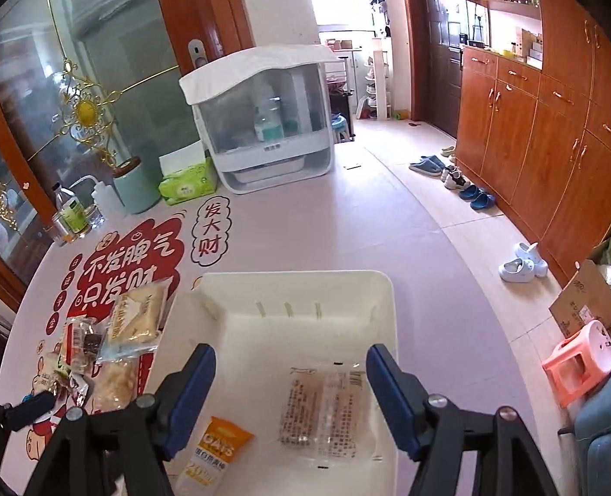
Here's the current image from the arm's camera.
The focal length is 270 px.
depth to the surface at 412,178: 183.6 cm.
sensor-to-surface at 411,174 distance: 187.1 cm.
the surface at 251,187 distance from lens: 56.3 cm.
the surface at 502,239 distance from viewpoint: 131.5 cm.
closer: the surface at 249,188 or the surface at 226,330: The surface at 226,330.
